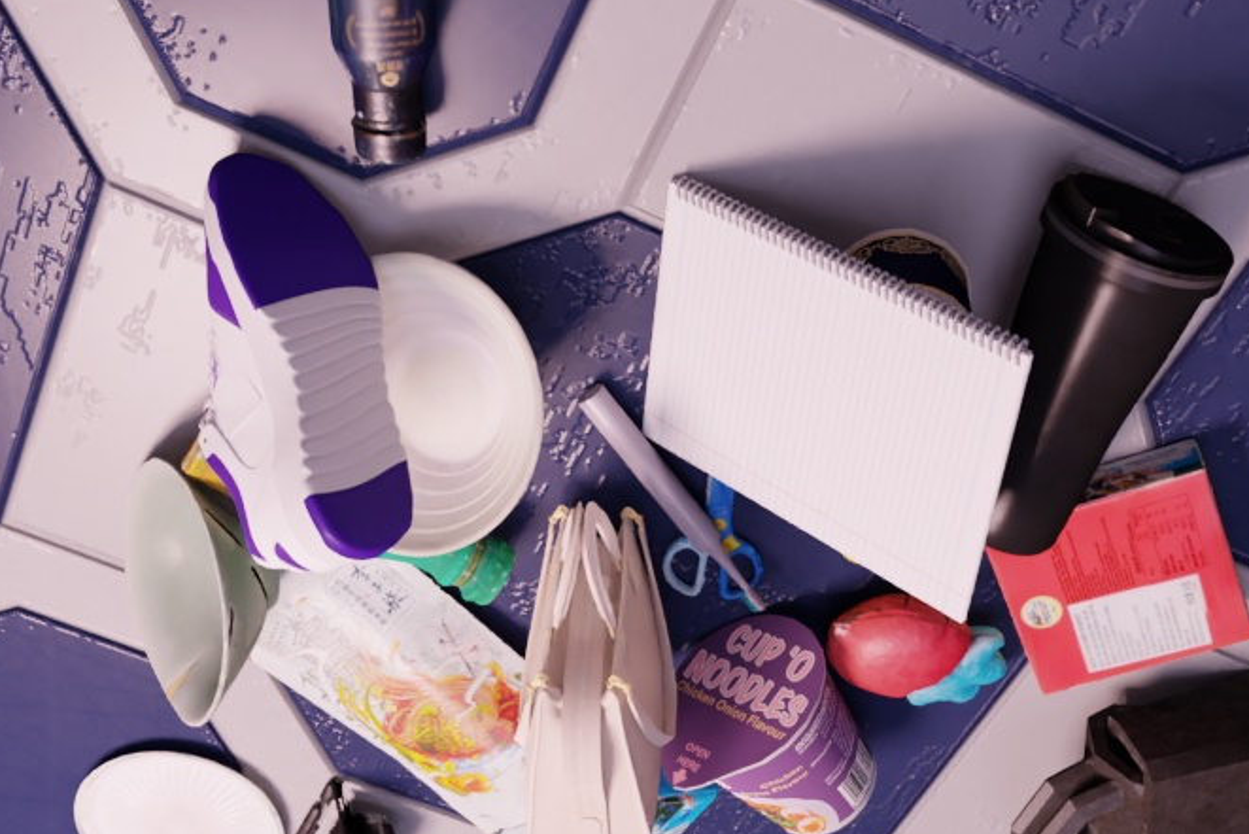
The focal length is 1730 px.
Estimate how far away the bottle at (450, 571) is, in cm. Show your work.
Opposite edges: (178, 467), (511, 573)
Actual span parallel to the image plane ≈ 22.0 cm
Span in the image = √((511 − 178)² + (573 − 467)²) = 349 px
Depth = focal length × actual span ÷ span in the image = 1730 × 22.0 ÷ 349 = 109.1 cm
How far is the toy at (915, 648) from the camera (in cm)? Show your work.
Opposite edges: (832, 622), (995, 682)
Actual span parallel to the image plane ≈ 11.6 cm
Span in the image = √((995 − 832)² + (682 − 622)²) = 174 px
Depth = focal length × actual span ÷ span in the image = 1730 × 11.6 ÷ 174 = 115.3 cm
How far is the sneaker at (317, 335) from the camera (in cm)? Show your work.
Opposite edges: (254, 153), (323, 570)
Actual span parallel to the image plane ≈ 24.1 cm
Span in the image = √((323 − 254)² + (570 − 153)²) = 423 px
Depth = focal length × actual span ÷ span in the image = 1730 × 24.1 ÷ 423 = 98.6 cm
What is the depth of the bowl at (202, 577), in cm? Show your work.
Opposite edges: (144, 462), (208, 720)
Actual span parallel to the image plane ≈ 17.0 cm
Span in the image = √((208 − 144)² + (720 − 462)²) = 266 px
Depth = focal length × actual span ÷ span in the image = 1730 × 17.0 ÷ 266 = 110.6 cm
